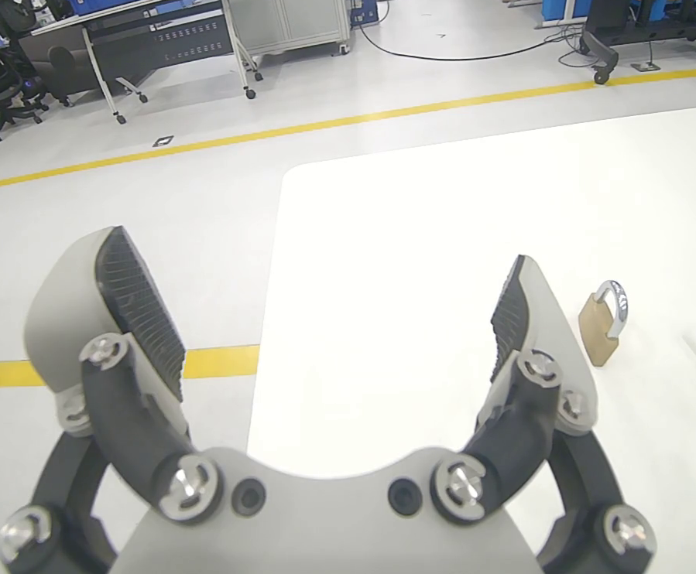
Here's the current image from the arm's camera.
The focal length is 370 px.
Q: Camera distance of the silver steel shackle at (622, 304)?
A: 9.7 in.
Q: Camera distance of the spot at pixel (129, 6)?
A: 80.1 in.
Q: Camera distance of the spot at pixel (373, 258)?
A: 15.1 in.
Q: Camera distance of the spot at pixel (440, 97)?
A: 81.4 in.
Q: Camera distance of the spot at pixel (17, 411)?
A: 45.6 in.
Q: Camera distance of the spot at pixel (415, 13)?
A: 127.7 in.
